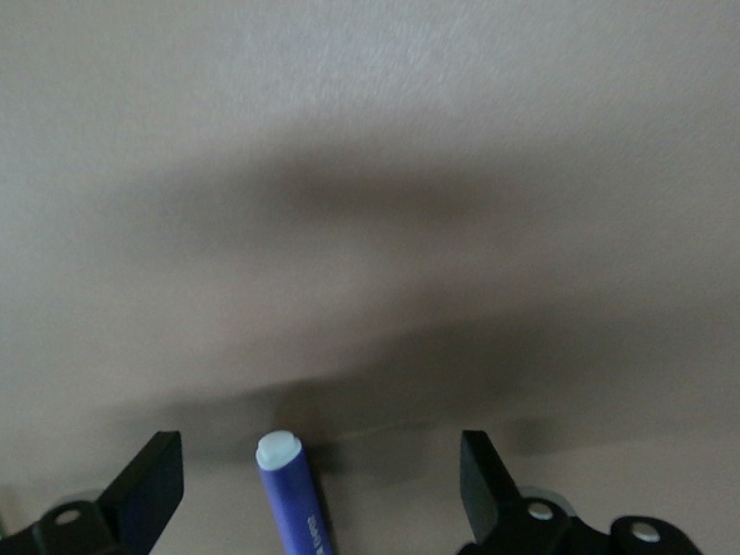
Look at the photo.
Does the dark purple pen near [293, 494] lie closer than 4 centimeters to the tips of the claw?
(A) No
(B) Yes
B

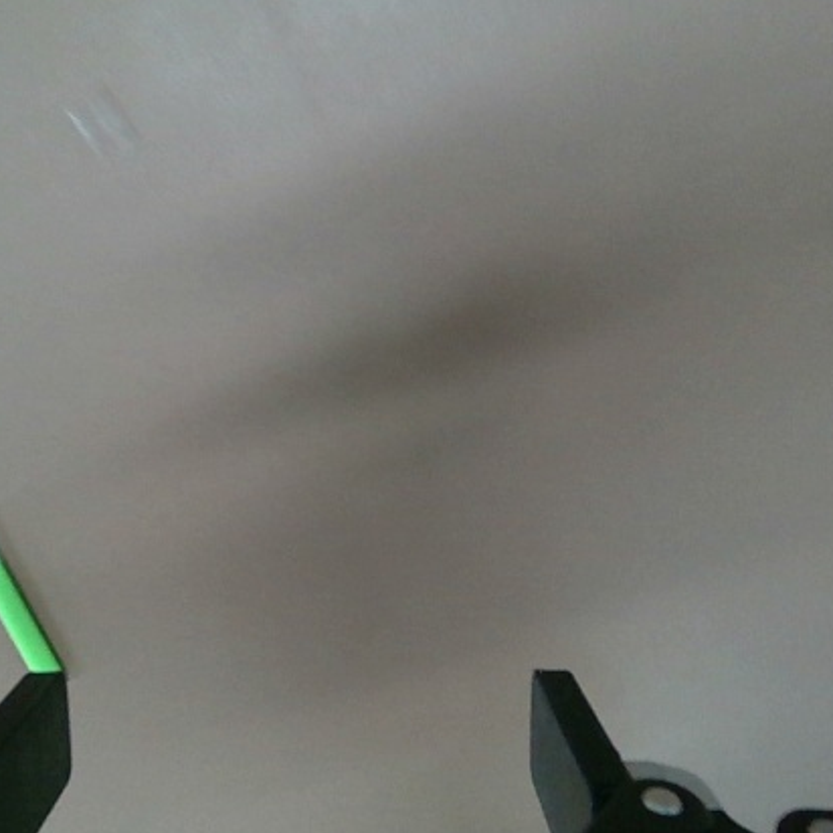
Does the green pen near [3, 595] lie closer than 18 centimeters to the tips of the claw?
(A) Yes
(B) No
B

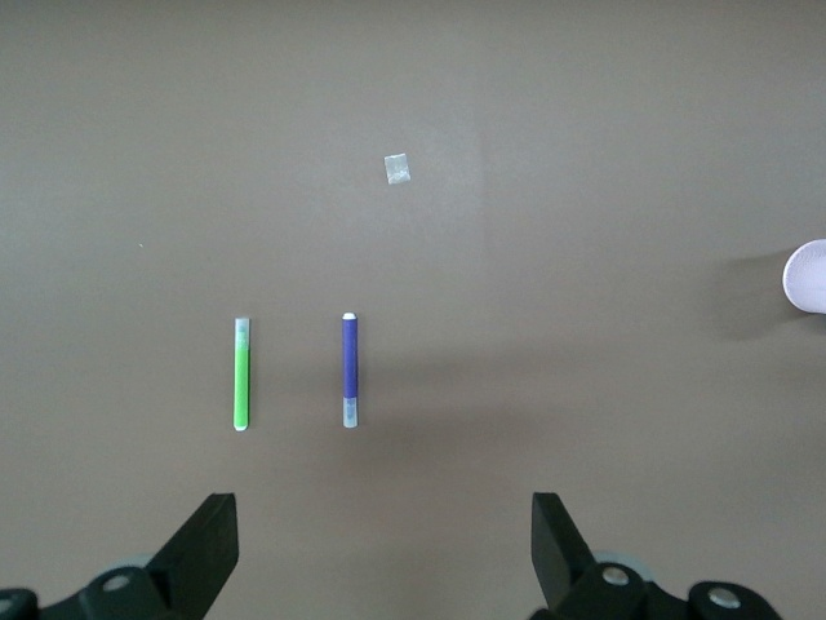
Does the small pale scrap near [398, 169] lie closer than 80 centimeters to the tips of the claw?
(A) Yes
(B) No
A

